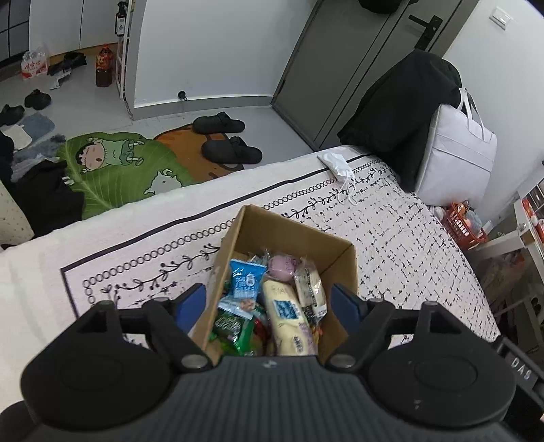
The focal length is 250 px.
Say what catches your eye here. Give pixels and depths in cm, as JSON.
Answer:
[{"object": "white face mask", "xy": [335, 163], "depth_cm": 50.9}, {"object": "orange basket", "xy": [462, 224], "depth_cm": 54.1}, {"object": "black jacket", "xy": [401, 116], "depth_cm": 52.6}, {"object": "patterned bed cover", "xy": [408, 245], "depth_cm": 48.4}, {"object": "white bag", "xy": [456, 153], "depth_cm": 52.5}, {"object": "open cardboard box", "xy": [289, 231], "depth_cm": 31.0}]

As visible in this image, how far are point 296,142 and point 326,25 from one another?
2.407 ft

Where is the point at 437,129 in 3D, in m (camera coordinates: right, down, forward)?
(0.425, -0.247, 0.500)

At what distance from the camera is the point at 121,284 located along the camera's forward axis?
27.6cm

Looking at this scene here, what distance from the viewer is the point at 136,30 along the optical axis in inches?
29.69

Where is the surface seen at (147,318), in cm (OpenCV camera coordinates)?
(-4.5, 3.4, 8.1)

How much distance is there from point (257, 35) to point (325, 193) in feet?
3.638

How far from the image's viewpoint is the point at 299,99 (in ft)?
4.512

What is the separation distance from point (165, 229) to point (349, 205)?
348 mm

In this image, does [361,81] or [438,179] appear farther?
[361,81]

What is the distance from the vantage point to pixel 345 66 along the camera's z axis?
106.4cm

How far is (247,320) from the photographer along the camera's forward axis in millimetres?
277

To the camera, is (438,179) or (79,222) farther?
(438,179)

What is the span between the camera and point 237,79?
49.47 inches

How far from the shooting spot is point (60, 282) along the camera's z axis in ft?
0.779

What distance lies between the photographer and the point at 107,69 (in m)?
1.061

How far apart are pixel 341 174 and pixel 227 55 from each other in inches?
40.97

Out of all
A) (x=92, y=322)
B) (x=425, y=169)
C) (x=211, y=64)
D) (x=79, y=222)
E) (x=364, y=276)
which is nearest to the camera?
(x=92, y=322)
